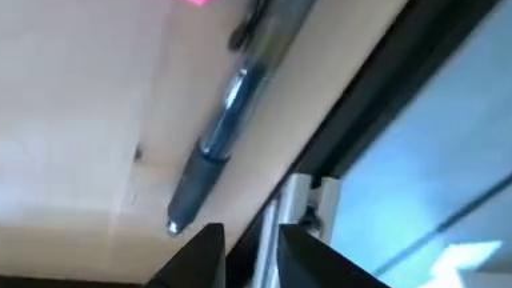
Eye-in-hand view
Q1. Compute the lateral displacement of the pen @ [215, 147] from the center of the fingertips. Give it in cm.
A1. left 1

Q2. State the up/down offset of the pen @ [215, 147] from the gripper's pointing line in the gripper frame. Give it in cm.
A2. up 2

